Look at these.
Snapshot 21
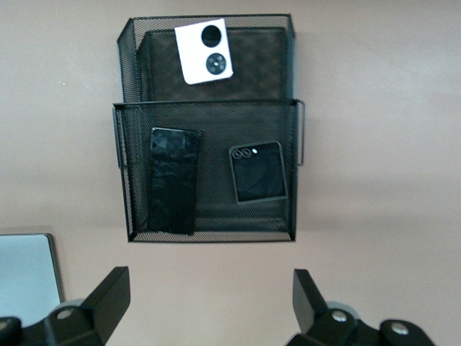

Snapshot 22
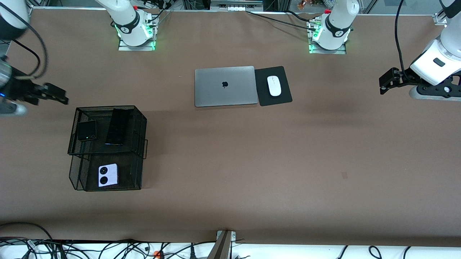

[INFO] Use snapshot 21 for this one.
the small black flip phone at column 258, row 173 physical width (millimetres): 71
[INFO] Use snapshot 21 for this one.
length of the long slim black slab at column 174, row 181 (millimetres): 151
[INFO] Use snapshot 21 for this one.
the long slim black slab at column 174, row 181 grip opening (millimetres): 69
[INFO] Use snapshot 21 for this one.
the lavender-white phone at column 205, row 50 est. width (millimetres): 79
